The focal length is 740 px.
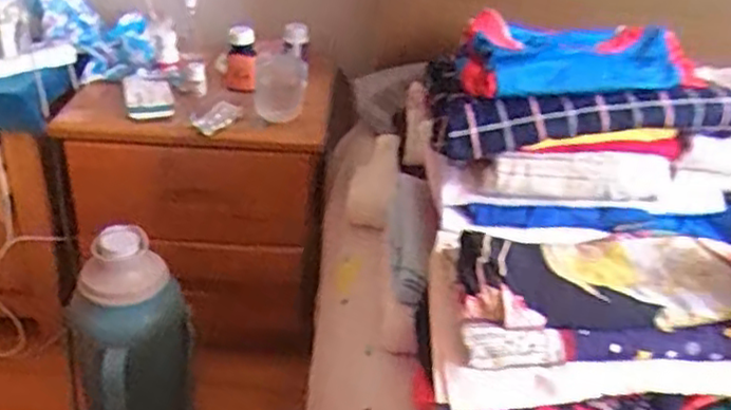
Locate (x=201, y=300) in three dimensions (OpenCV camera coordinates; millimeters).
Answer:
(-277, 161, 1247)

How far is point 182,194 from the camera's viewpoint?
1.148 m

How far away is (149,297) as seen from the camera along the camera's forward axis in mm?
980

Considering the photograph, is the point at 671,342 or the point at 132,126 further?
the point at 132,126

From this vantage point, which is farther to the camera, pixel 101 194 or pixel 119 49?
pixel 119 49

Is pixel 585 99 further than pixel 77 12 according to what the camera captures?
No

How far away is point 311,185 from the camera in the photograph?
1.149 metres

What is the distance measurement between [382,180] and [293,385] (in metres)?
0.477

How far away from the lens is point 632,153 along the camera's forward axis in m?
0.799

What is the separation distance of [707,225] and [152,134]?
2.551 feet

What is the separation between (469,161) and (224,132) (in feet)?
1.512

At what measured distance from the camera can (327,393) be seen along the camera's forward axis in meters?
0.801

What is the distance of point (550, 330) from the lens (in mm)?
646

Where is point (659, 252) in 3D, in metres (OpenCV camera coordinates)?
(0.294, 0.047, 0.743)

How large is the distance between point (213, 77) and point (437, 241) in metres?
0.705

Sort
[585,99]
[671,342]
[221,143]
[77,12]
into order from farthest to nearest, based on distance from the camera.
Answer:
[77,12], [221,143], [585,99], [671,342]

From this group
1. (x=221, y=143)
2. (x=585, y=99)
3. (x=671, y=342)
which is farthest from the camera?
(x=221, y=143)

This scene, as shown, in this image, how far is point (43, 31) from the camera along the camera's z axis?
47.21 inches

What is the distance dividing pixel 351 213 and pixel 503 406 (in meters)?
0.462

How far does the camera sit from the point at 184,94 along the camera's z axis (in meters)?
1.210

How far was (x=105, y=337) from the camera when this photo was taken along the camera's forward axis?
961 mm

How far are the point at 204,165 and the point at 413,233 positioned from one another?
0.421 metres

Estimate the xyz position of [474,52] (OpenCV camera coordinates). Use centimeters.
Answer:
(12.4, -17.3, 84.0)
